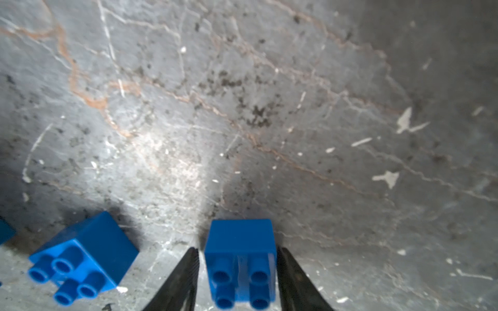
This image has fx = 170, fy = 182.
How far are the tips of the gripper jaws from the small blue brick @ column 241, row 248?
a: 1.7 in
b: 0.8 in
b
